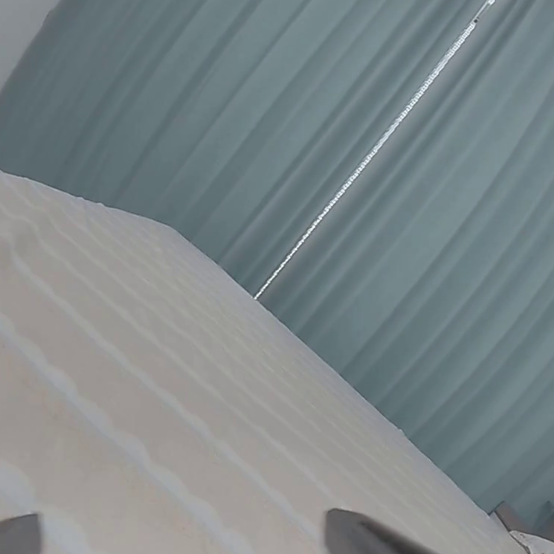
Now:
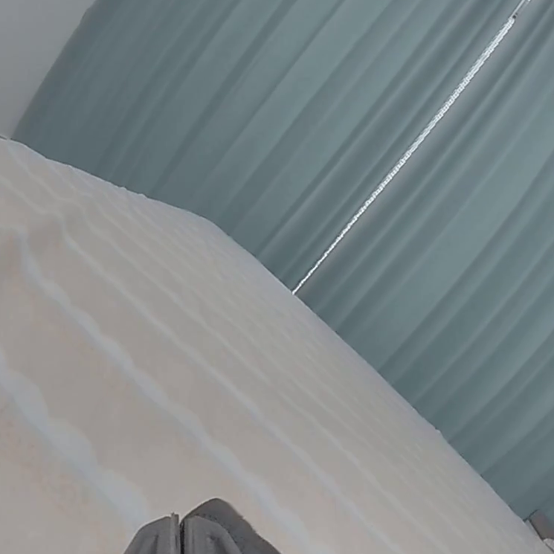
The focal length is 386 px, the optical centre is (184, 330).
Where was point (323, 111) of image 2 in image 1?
[284, 115]
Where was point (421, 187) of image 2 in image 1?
[381, 190]
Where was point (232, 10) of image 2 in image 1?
[195, 15]
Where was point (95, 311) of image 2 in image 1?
[41, 340]
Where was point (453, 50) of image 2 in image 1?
[414, 55]
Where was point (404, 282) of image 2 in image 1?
[365, 283]
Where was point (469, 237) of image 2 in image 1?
[429, 239]
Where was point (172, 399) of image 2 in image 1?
[117, 426]
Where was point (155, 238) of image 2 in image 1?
[111, 252]
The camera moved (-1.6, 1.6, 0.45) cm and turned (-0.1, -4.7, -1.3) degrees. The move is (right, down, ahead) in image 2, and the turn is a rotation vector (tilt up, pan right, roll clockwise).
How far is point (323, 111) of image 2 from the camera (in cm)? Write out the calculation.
Match in image 1: (284, 115)
Lens distortion: too large to triangulate
Depth by eye ≈ 127.5 cm
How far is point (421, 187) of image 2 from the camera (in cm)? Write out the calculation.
Match in image 1: (381, 190)
Lens distortion: too large to triangulate
Depth by eye ≈ 115.9 cm
